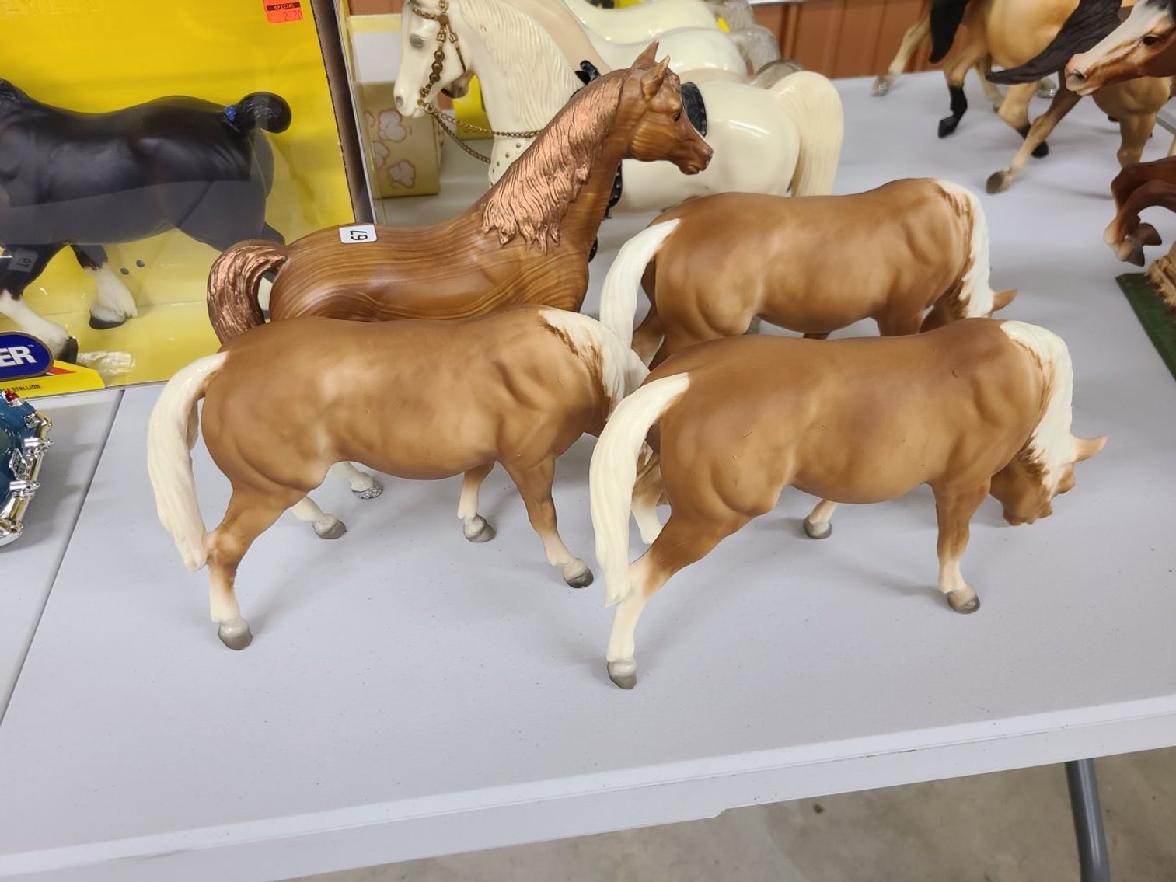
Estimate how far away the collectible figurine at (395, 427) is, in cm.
42.6
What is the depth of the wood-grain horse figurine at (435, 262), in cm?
47.2
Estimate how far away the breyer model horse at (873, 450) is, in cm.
40.8
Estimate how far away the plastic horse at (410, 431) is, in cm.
42.6
